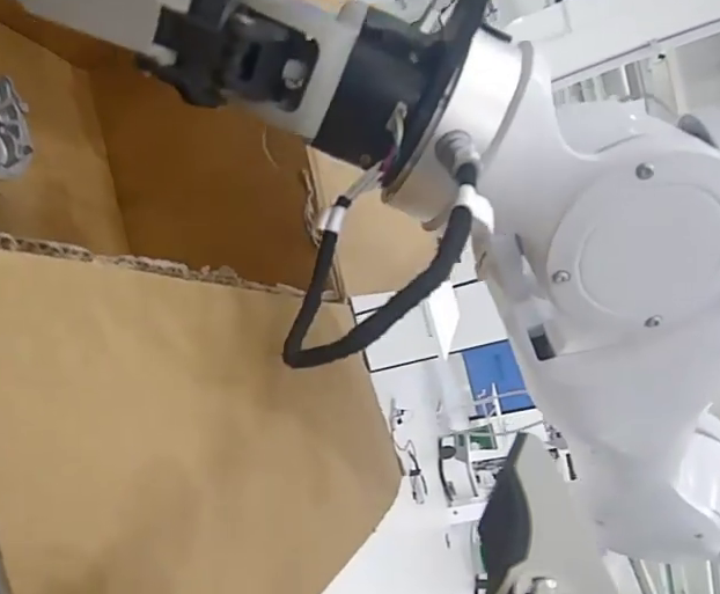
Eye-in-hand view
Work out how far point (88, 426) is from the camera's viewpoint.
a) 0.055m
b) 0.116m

b)

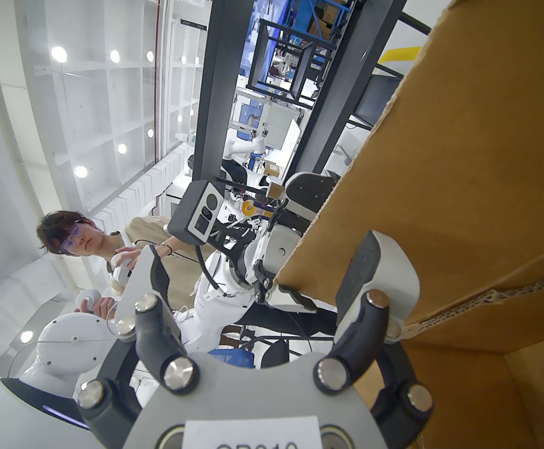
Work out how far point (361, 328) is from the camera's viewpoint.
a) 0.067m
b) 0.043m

a)

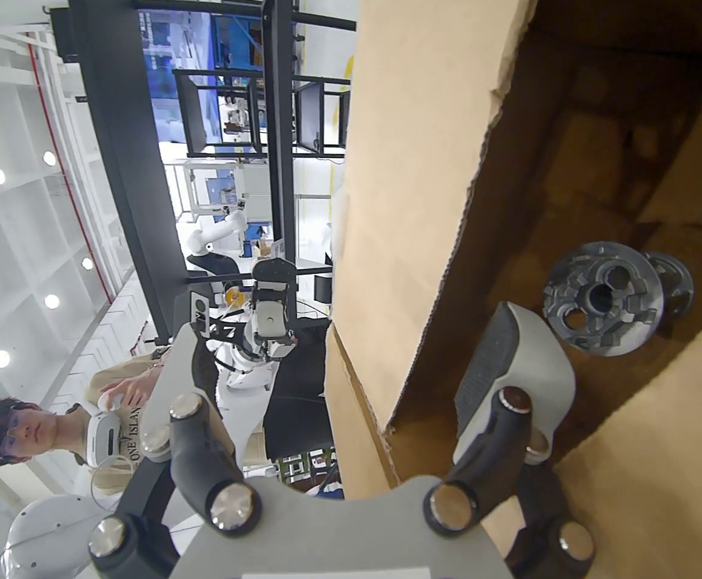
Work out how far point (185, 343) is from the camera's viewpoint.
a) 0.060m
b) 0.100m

b)

